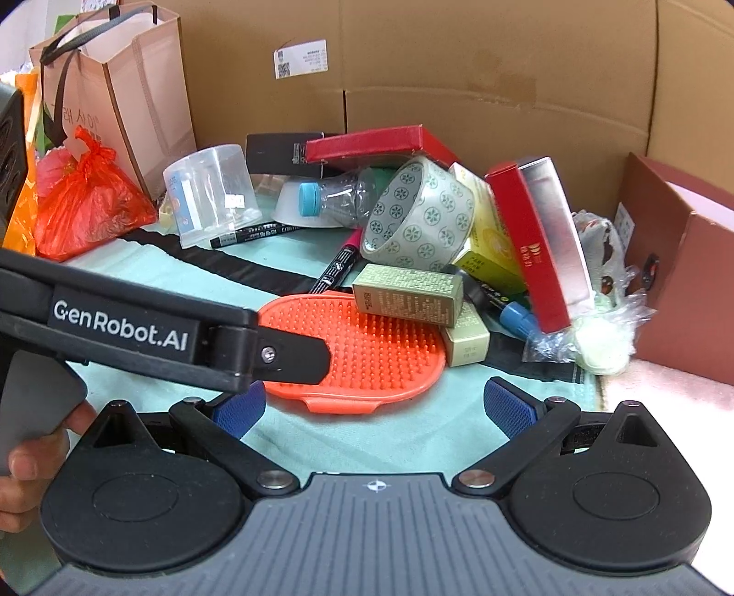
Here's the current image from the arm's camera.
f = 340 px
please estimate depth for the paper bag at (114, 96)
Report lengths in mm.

243 mm

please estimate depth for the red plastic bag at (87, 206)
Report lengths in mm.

320 mm

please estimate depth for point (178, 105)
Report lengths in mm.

340 mm

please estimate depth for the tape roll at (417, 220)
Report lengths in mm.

212 mm

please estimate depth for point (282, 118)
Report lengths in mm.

375 mm

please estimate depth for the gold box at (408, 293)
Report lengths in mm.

184 mm

